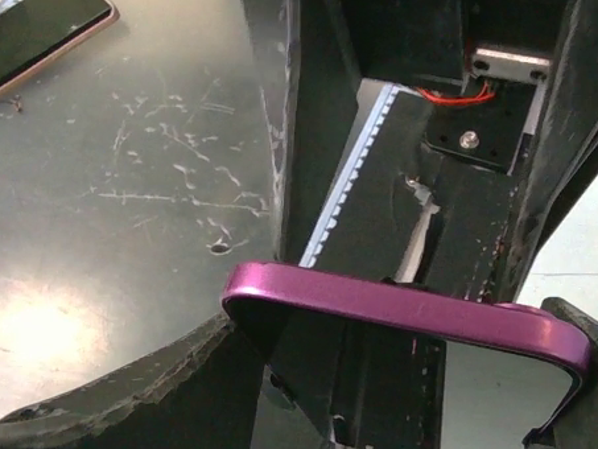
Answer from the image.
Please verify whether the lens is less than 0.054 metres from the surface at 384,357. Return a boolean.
False

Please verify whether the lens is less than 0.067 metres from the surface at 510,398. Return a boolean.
False

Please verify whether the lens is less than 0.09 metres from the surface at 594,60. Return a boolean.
False

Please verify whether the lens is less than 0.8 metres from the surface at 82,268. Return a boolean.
True

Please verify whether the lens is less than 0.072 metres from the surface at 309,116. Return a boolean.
False

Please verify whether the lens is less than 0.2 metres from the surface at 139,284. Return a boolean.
False

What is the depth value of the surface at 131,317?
0.412 metres

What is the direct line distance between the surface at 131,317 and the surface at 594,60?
0.357 metres

